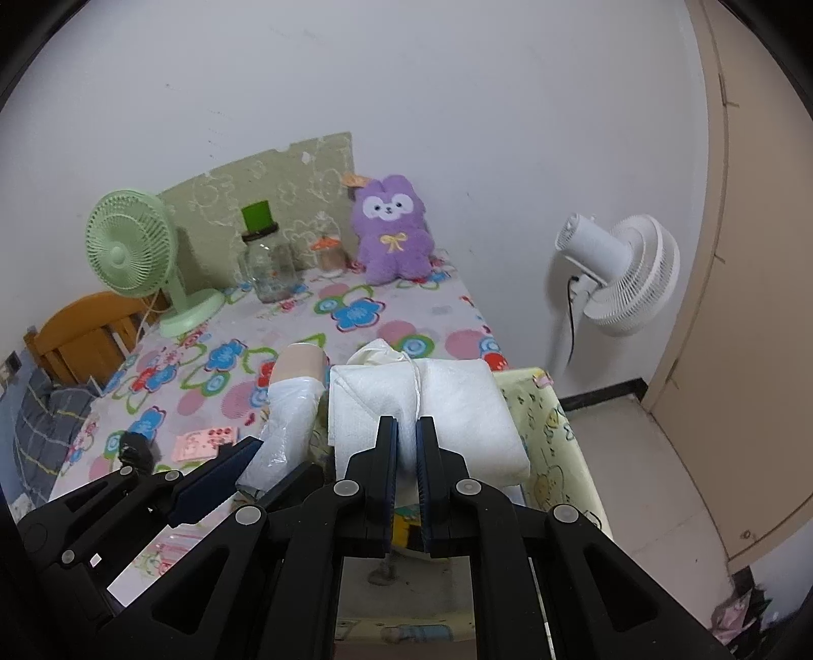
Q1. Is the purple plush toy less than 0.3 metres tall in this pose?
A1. Yes.

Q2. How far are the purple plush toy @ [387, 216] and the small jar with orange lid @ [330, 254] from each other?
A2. 0.133 metres.

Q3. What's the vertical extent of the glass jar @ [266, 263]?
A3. 0.125 metres.

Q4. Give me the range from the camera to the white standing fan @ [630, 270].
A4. 0.489 metres.

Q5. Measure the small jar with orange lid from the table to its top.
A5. 0.079 metres.

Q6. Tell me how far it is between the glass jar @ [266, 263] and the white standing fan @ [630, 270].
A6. 0.692 metres.

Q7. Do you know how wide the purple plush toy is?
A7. 0.122 metres.

